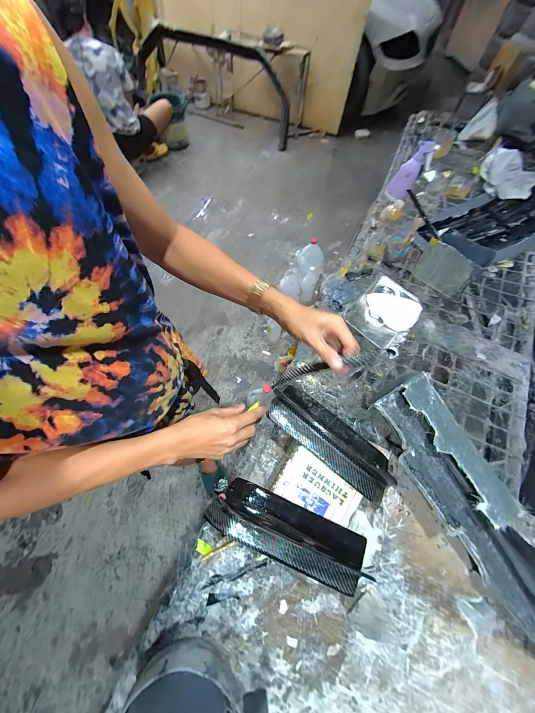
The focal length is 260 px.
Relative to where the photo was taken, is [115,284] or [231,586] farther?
[231,586]

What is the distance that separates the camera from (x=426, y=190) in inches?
41.77

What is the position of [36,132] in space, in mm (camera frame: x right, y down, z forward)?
(-163, -158, 182)

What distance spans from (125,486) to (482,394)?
4.680 feet

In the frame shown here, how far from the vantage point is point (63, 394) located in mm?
268

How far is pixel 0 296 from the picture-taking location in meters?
0.190

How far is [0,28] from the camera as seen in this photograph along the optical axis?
0.150 metres

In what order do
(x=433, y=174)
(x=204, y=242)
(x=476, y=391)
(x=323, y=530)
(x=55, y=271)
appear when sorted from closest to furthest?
(x=55, y=271) < (x=204, y=242) < (x=323, y=530) < (x=476, y=391) < (x=433, y=174)

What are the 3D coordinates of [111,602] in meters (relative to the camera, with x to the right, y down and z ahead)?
(-0.604, 0.952, 0.999)

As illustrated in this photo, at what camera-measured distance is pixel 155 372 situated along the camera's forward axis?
40.9 cm

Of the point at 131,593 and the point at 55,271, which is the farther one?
the point at 131,593

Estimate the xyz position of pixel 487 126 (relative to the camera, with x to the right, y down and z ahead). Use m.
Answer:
(0.916, -0.957, 1.075)

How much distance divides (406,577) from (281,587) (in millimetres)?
255

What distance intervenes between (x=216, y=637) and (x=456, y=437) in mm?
593

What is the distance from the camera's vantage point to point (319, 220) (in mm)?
2135

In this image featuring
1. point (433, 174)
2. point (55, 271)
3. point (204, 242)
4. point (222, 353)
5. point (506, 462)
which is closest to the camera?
point (55, 271)

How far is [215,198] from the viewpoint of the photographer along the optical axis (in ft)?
6.755

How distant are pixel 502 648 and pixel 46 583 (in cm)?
144.1

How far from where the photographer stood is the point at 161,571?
1.060 m

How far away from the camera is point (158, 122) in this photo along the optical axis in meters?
2.038

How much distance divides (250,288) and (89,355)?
8.95 inches

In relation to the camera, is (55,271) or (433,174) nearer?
(55,271)

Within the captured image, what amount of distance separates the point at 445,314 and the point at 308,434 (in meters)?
0.629
